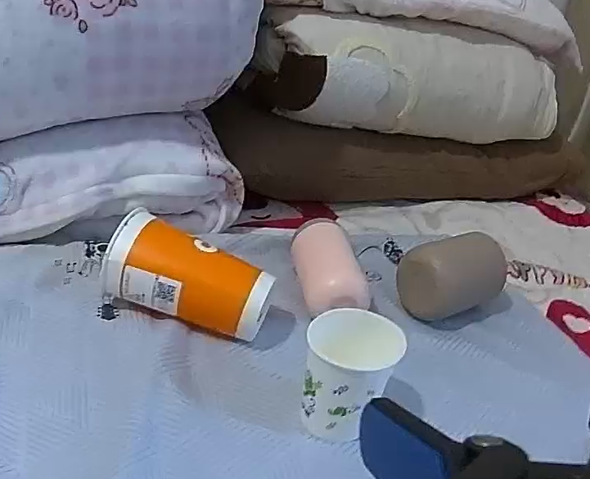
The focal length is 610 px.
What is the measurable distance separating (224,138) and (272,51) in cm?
12.8

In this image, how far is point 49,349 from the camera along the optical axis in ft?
1.51

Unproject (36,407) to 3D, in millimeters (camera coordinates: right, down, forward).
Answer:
(-184, 122, 403)

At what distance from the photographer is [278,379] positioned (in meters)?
0.49

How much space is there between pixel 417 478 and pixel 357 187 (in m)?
0.73

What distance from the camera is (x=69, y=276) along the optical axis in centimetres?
54.7

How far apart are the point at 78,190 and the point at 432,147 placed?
0.53 meters

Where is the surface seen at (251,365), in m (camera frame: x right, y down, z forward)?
(-0.034, 0.103, 0.497)

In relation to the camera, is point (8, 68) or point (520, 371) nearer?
point (8, 68)

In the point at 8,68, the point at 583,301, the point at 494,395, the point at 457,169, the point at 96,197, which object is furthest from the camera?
the point at 457,169

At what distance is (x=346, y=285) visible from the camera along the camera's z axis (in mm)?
543

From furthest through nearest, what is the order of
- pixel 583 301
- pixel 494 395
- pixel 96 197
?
pixel 583 301 > pixel 96 197 > pixel 494 395

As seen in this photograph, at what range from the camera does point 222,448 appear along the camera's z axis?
41.1 cm

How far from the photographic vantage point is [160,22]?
527 millimetres

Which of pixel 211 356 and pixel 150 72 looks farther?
pixel 150 72

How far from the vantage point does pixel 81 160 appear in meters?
0.56

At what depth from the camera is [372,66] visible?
754mm

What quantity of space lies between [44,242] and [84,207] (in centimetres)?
5.8

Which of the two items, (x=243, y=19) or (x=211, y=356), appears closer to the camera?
(x=211, y=356)

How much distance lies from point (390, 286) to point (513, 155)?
431 millimetres

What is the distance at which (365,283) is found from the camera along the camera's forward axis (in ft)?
1.81

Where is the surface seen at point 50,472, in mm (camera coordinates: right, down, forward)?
(-154, 152, 354)

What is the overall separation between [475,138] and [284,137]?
0.32 meters
